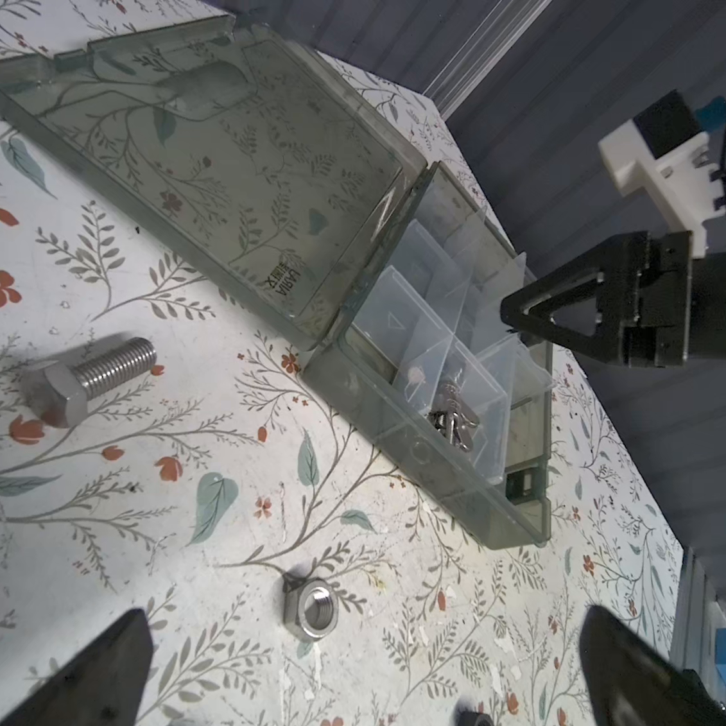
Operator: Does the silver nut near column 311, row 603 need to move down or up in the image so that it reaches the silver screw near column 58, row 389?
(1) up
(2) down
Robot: (1)
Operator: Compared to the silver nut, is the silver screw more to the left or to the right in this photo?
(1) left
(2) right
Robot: (1)
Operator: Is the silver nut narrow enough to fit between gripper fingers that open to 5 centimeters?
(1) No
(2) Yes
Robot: (2)
